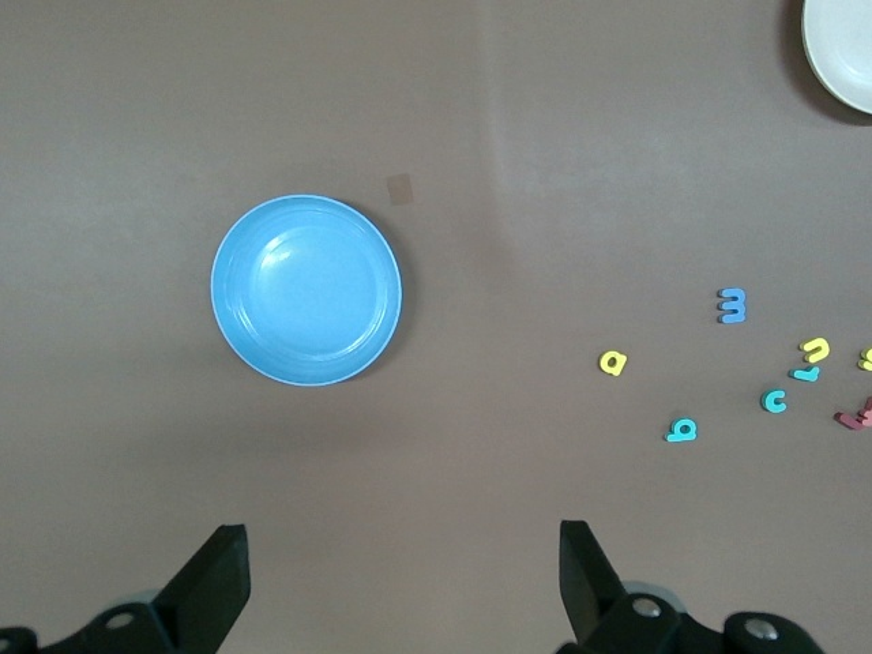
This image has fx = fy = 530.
Is the blue plate at (x=307, y=289) leftward or rightward of the gripper? left
How far ahead of the fingertips is the blue plate at (x=307, y=289), measured along the gripper's pointing direction in centimetres? 40.7 centimeters
Check the wrist cam and decide if the hand goes up or down to aim at the blue plate at (x=307, y=289). up
